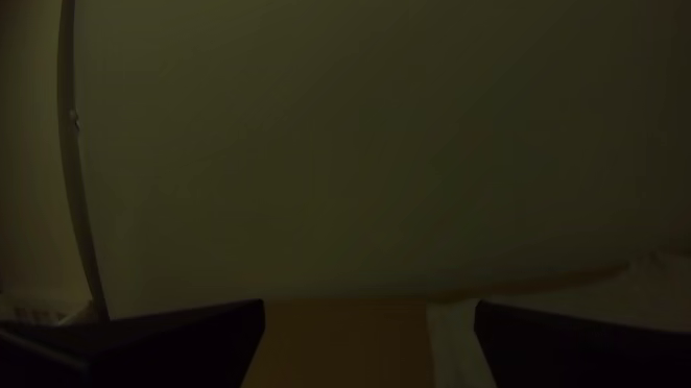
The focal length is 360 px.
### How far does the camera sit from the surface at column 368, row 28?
About 52.6 cm

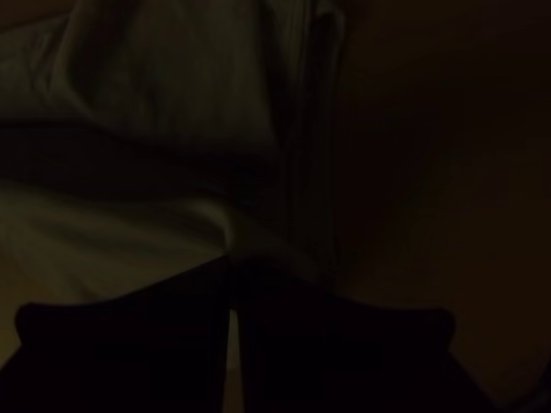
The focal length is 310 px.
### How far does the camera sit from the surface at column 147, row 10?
About 13.9 cm

